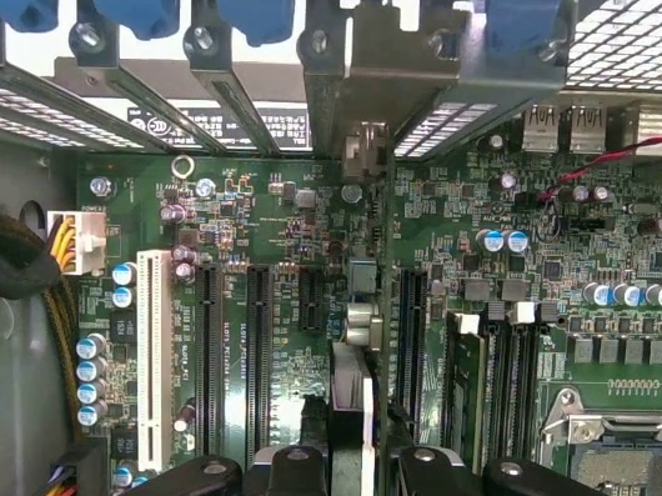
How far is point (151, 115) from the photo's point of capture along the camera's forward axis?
0.435 ft

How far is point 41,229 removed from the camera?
0.187 metres

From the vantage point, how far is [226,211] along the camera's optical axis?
0.645ft

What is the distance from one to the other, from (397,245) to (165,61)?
0.126 metres

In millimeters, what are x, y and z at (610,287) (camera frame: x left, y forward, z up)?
(-113, 198, -16)

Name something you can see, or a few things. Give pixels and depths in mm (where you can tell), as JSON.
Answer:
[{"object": "gpu", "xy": [351, 401]}, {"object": "green motherboard", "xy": [280, 210], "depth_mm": 198}]

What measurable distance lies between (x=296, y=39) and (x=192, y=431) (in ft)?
0.545

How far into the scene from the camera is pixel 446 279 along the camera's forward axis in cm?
20.0

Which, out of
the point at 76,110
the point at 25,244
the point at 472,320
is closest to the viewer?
the point at 76,110

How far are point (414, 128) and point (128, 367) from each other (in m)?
0.149

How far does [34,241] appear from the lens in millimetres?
163

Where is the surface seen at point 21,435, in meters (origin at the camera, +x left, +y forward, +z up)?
(0.111, 0.172, -0.067)

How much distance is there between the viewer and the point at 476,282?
0.197 m

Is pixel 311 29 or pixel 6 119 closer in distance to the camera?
pixel 311 29

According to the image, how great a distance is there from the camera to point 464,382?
187mm

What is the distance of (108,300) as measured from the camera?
0.646ft
